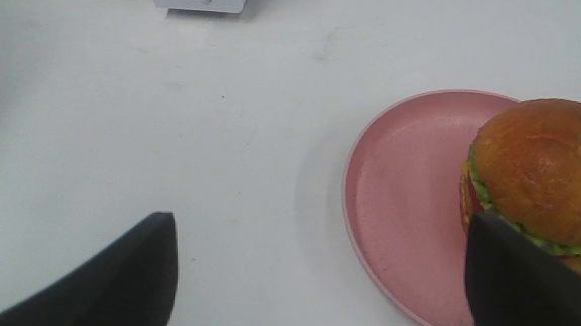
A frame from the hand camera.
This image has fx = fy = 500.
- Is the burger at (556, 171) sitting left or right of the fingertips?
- Right, no doubt.
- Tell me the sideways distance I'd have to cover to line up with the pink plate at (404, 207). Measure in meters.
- Roughly 0.067 m to the right for the pink plate at (404, 207).
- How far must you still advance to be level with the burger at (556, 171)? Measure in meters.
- 0.151 m more.
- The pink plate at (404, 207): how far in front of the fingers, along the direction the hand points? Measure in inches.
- 9.2 in along the approach axis.
